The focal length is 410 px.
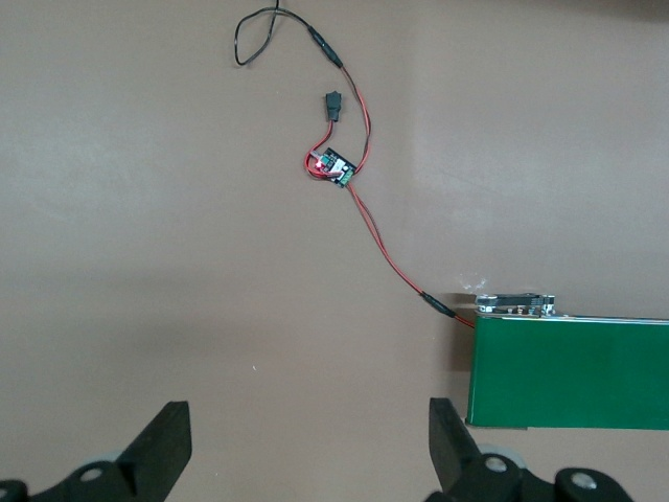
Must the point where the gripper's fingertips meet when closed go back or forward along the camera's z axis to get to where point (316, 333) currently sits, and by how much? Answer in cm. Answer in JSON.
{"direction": "forward", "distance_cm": 42.4}

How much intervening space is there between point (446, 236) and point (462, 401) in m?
0.249

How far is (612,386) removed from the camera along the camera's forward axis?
0.542 m

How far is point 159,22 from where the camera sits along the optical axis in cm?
53.9

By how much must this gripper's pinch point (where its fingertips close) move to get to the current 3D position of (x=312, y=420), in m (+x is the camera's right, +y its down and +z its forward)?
(-0.028, 0.183, 0.435)

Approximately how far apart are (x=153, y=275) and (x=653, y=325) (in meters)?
0.689

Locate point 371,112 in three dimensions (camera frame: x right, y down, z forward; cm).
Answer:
(4.7, -20.0, 56.4)

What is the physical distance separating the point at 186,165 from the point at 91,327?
26.8 centimetres

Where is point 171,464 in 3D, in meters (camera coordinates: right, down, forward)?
(-0.055, 0.070, 0.134)

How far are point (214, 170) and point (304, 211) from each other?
136 millimetres

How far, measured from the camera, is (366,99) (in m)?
0.562

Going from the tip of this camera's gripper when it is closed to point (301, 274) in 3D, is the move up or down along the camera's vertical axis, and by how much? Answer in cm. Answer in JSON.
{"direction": "up", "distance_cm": 3.5}

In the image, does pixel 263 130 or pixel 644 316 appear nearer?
pixel 263 130

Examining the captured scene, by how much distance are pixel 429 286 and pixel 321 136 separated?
263 mm

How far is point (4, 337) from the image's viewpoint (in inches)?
22.28

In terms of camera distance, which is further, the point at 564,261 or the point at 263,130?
the point at 564,261

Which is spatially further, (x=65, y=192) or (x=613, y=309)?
(x=613, y=309)

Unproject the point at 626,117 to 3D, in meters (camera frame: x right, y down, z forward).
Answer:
(0.419, -0.200, 0.582)

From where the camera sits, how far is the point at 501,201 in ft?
1.916

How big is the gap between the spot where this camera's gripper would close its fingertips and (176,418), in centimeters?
5.3

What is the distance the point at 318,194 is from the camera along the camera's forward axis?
570mm

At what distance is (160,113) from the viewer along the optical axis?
550mm

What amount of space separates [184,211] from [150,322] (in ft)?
0.545

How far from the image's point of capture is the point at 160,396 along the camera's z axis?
0.585 meters

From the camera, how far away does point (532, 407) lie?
54.0cm
